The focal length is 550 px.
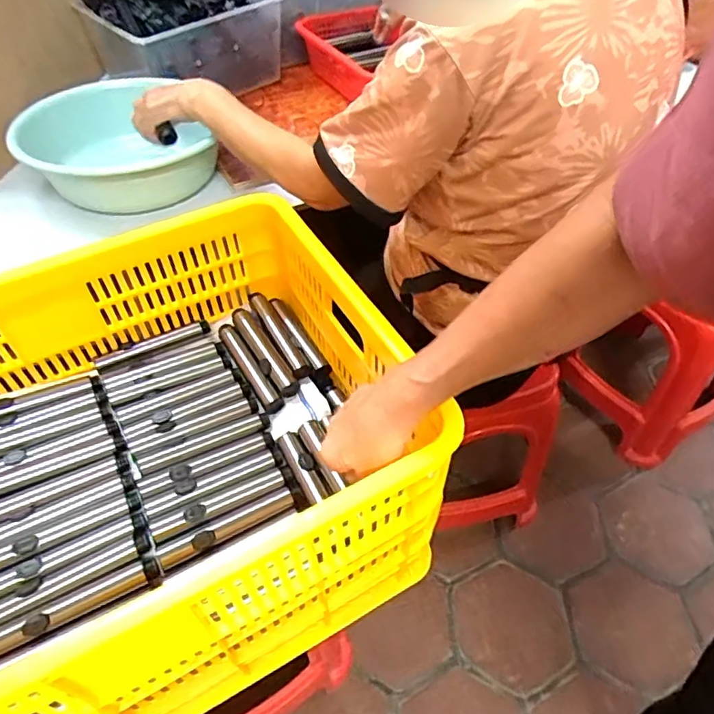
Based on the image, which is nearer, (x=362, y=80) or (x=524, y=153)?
(x=524, y=153)

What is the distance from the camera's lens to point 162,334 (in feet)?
2.37

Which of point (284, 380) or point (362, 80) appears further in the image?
point (362, 80)

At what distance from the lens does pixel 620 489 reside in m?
1.23

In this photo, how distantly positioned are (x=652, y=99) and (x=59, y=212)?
31.59 inches

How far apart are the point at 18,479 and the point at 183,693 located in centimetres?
28.0

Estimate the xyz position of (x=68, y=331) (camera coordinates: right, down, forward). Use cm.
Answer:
(-35.2, -3.2, 66.4)

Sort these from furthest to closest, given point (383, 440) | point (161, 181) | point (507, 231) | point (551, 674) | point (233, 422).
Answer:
1. point (551, 674)
2. point (161, 181)
3. point (233, 422)
4. point (507, 231)
5. point (383, 440)

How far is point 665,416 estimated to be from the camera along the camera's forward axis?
1.19 meters

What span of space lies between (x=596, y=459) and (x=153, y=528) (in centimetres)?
105.2

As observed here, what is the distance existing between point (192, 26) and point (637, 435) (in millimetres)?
1169

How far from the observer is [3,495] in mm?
571

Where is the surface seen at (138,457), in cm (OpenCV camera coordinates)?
(-23.9, 11.0, 59.7)

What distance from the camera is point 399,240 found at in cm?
71.8

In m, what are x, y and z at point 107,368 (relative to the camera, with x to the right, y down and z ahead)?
(-0.318, 0.014, 0.695)

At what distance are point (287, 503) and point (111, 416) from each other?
0.24 meters

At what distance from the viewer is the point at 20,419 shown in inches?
24.79

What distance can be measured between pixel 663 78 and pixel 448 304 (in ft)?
1.02

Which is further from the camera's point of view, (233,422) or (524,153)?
(233,422)

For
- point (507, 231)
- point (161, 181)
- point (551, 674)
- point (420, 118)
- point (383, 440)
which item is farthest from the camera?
point (551, 674)

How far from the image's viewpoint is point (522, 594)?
3.535ft

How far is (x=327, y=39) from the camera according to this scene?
103.3 cm

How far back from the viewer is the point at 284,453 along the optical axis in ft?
2.04
